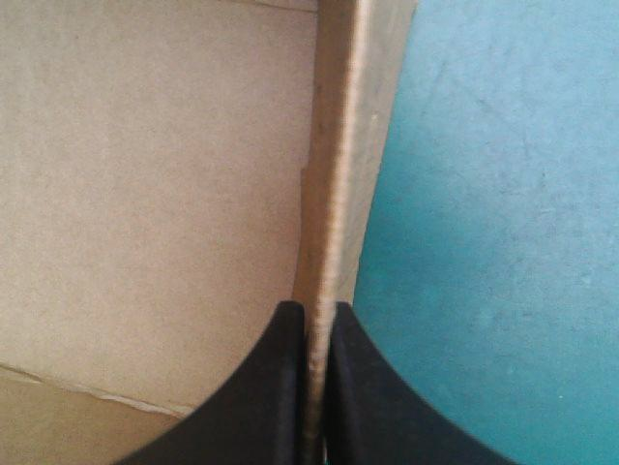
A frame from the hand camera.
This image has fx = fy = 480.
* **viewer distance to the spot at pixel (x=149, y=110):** 16.9 cm
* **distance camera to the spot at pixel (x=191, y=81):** 16.5 cm
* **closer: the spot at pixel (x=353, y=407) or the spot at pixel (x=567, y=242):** the spot at pixel (x=353, y=407)
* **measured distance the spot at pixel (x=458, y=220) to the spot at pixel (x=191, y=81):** 10.5 cm
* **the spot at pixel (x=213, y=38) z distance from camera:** 16.1 cm
